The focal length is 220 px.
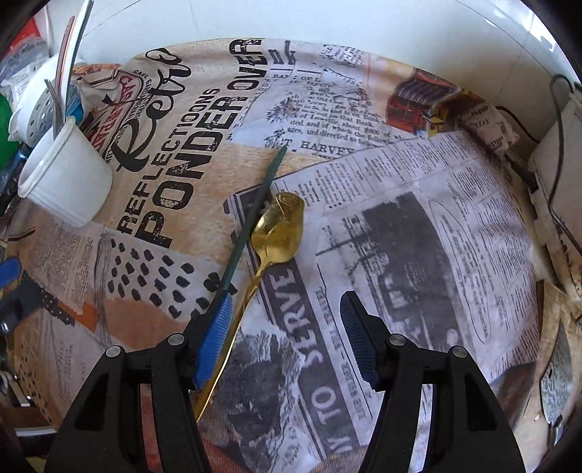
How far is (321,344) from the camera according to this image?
12.7 centimetres

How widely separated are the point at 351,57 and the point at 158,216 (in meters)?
0.26

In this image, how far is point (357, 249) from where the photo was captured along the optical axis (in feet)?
0.48

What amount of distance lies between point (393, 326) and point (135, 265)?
0.640 ft

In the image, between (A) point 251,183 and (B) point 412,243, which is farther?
(A) point 251,183

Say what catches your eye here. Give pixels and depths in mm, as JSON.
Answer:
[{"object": "gold spoon", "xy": [280, 229], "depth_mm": 139}, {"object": "green chopstick", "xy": [251, 218], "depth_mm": 158}]

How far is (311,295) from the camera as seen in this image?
138 mm

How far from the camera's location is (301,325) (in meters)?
0.13

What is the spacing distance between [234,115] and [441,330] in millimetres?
270

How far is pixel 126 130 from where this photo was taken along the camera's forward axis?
0.22 meters

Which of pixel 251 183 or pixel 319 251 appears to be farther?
pixel 251 183

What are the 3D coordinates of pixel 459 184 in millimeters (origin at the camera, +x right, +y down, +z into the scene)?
(174, -55, 168)

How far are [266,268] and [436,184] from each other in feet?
0.55

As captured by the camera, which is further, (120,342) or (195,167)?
(195,167)

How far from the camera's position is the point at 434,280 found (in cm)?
13.5

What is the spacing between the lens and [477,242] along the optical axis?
14.5 centimetres

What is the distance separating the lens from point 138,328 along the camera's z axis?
132mm

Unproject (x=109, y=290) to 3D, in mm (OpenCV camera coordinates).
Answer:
(-147, 42, 143)
